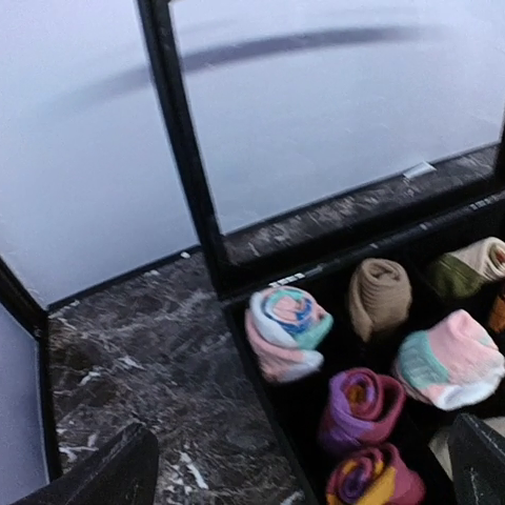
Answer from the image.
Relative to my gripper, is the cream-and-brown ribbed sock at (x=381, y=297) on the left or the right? right
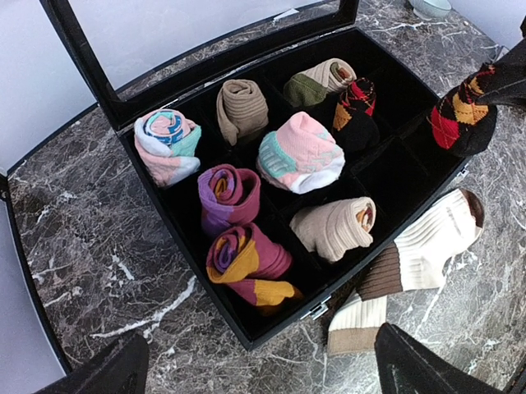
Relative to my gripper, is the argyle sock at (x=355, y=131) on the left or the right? right
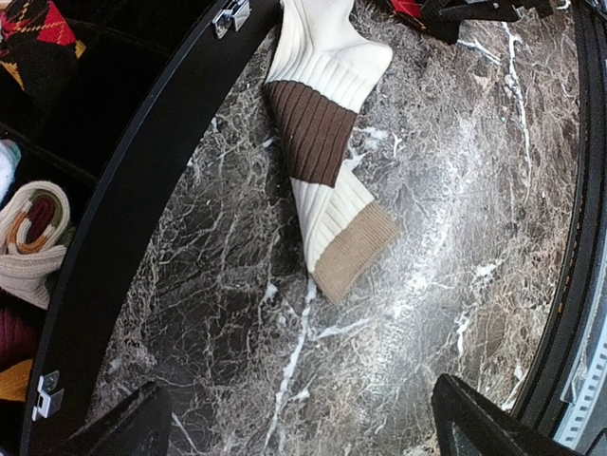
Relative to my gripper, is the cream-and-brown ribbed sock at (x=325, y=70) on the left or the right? right
